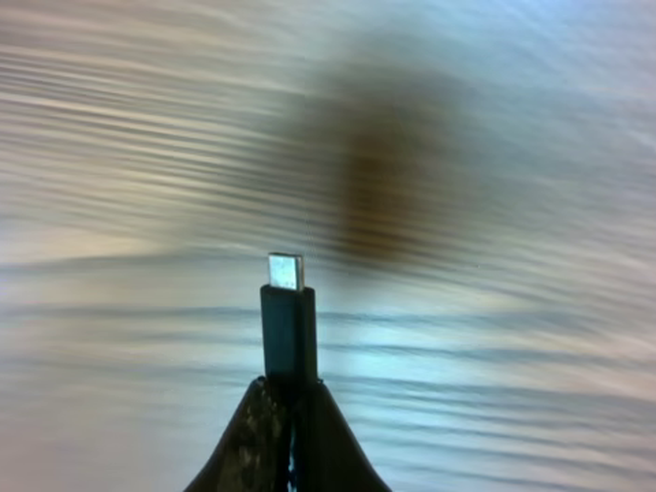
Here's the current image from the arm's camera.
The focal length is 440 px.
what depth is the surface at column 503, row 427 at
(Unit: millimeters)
136 mm
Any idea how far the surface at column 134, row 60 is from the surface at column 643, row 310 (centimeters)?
15.4 cm
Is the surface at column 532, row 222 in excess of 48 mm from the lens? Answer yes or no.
Yes
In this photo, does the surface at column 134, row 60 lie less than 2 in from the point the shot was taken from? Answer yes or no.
No
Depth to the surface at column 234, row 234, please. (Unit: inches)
5.2 in
